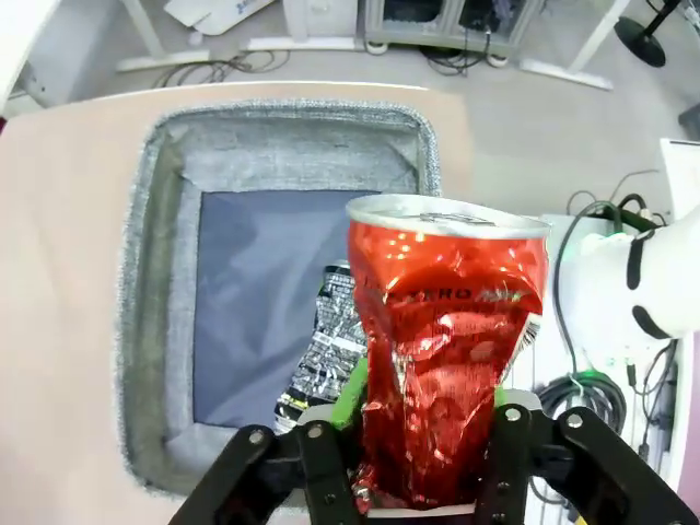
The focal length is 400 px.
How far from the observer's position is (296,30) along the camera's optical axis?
49.76 inches

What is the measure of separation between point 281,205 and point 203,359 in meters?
0.148

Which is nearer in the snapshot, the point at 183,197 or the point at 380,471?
the point at 380,471

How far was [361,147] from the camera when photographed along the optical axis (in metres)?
0.315

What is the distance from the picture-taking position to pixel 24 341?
12.00 inches

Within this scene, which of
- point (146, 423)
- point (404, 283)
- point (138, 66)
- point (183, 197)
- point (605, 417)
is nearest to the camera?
point (404, 283)

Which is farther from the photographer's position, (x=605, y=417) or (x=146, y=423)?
(x=605, y=417)

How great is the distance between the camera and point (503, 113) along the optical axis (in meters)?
1.319

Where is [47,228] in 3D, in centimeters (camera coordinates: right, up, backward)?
(-31.9, 4.3, -33.1)

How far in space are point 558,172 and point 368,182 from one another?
1.228 metres

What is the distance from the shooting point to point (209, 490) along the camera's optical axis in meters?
0.083

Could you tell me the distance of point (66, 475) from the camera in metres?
0.280

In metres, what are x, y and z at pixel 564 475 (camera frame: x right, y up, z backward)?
(0.060, -0.057, -0.088)

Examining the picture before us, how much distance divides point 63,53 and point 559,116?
210.8 centimetres

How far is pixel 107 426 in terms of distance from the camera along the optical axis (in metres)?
0.296

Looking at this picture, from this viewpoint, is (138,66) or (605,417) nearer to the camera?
(605,417)

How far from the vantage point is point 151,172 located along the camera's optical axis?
0.886ft

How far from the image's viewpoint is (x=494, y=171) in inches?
49.78

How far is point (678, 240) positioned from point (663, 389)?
0.323 m

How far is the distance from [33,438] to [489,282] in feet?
1.449

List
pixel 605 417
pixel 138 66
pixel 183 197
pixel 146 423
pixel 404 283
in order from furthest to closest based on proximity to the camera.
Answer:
pixel 138 66
pixel 605 417
pixel 183 197
pixel 146 423
pixel 404 283

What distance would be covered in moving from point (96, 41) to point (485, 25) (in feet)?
5.581

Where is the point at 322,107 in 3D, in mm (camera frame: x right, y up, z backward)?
(-21, 120, -280)
